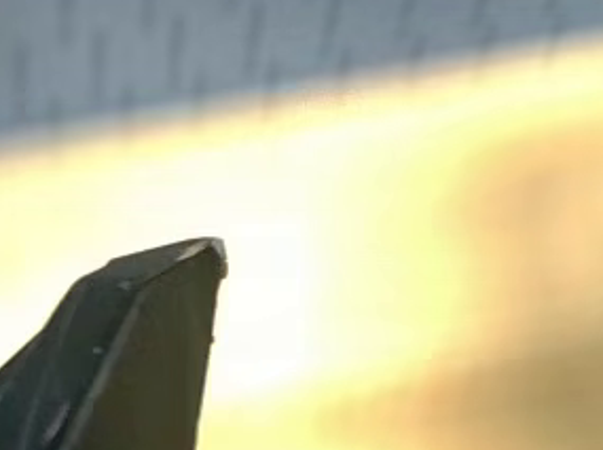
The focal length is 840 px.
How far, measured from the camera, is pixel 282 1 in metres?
0.30

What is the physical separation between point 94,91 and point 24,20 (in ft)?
0.13

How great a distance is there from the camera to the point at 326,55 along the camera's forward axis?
322mm

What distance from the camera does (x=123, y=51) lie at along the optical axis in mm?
317

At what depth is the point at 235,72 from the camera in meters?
0.33

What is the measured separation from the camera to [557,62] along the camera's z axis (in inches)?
11.76

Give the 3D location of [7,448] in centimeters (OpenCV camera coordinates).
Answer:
(-2.2, 1.7, 6.8)

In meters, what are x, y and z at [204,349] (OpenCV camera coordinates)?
(-0.011, 0.014, 0.100)

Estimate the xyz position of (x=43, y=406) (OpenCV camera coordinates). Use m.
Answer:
(-0.020, 0.014, 0.071)

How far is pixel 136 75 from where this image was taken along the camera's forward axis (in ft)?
1.07

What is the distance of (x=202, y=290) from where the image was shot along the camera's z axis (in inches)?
3.96

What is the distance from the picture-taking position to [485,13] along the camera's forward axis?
0.31 metres

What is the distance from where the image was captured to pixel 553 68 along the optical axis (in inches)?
11.73
